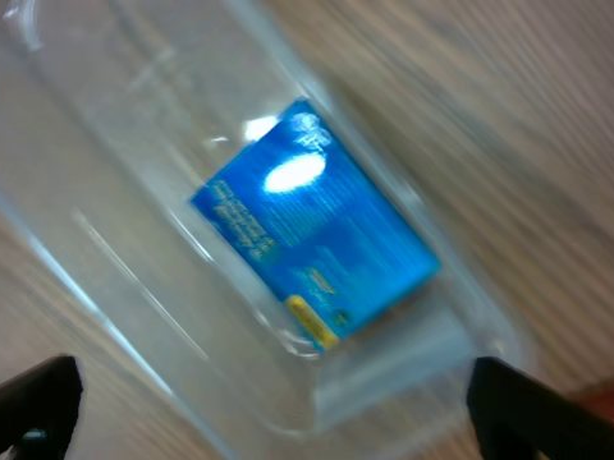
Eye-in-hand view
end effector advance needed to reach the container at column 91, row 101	0.20 m
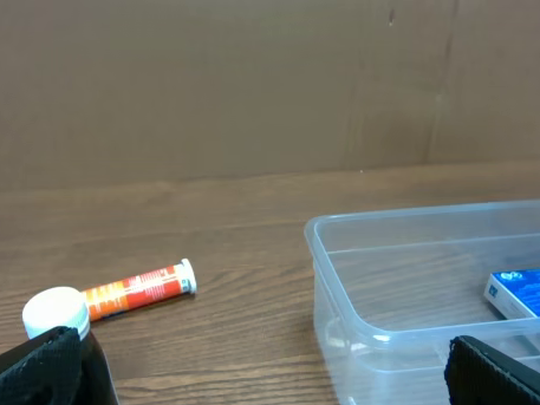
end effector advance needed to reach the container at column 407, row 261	0.21 m
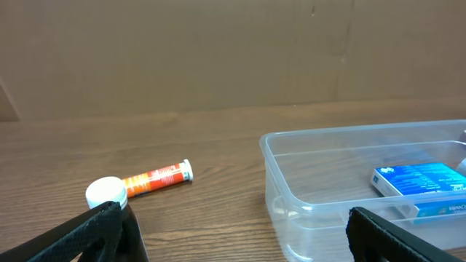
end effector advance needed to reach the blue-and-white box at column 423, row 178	0.19 m
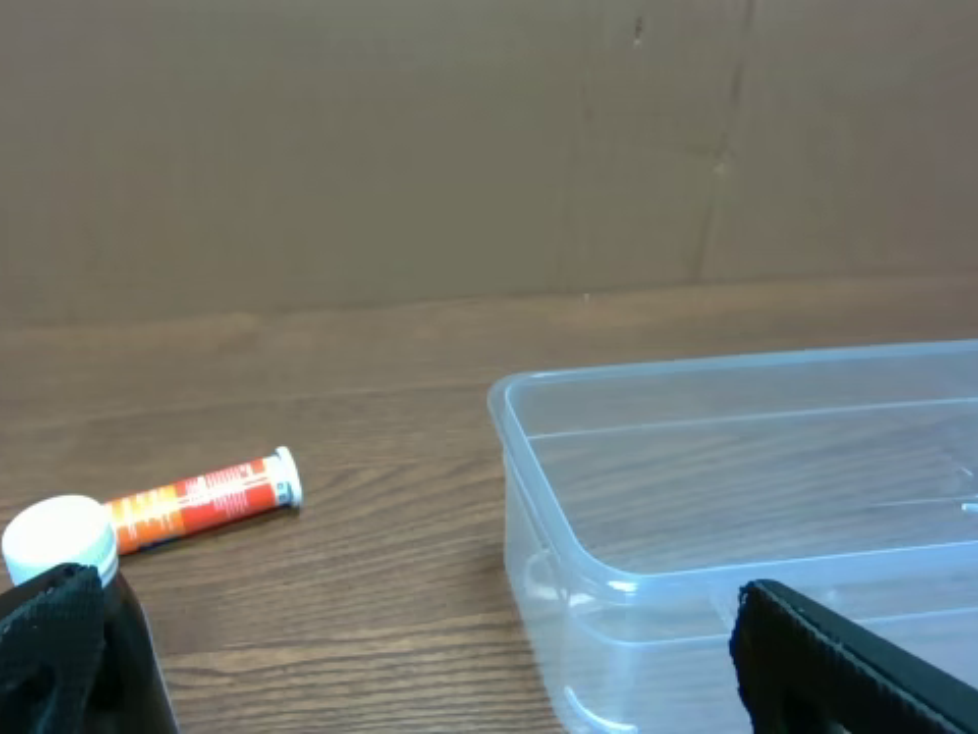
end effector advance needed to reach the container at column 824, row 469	0.23 m
